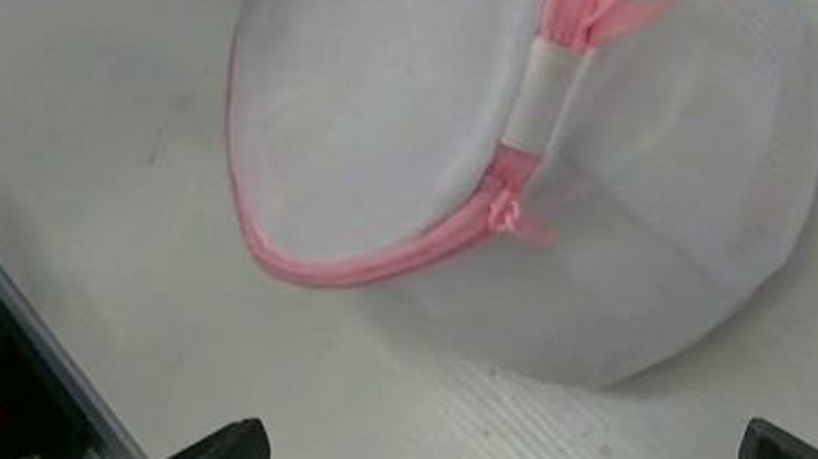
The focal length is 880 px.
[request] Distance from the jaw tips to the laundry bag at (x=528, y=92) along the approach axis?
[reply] Close to 3.0 inches.
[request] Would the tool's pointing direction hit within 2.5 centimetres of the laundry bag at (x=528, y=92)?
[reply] yes
